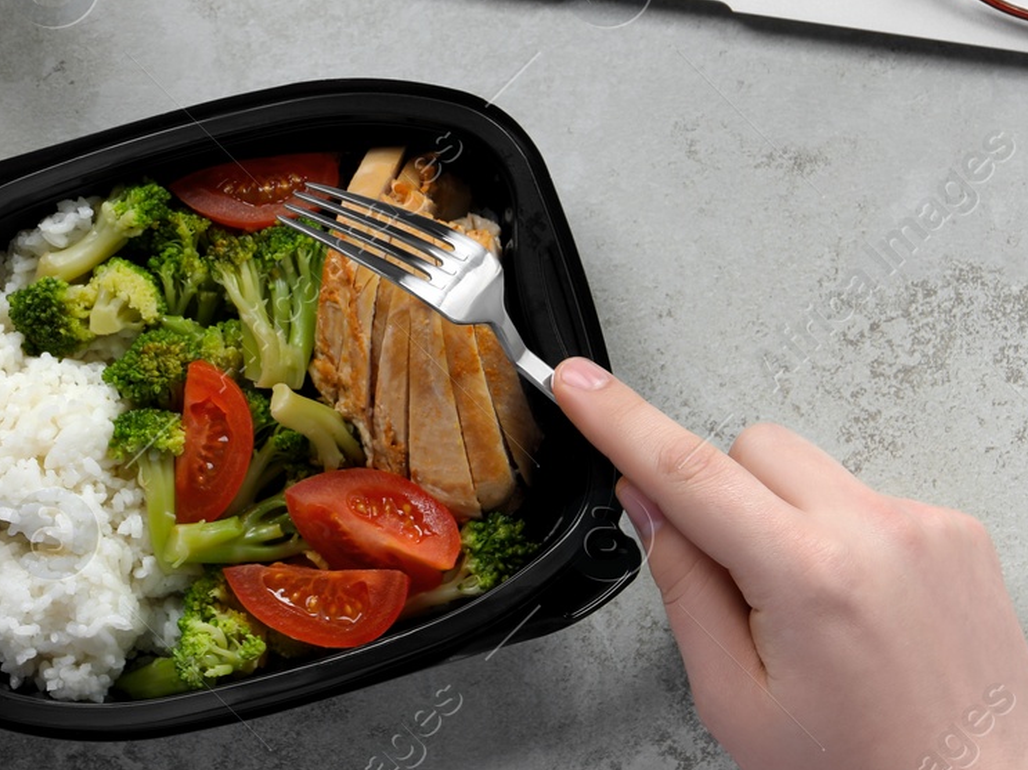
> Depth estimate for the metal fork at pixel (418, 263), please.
17.7 inches
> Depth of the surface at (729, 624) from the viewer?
18.4 inches
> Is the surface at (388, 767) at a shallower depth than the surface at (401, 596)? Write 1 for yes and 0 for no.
0
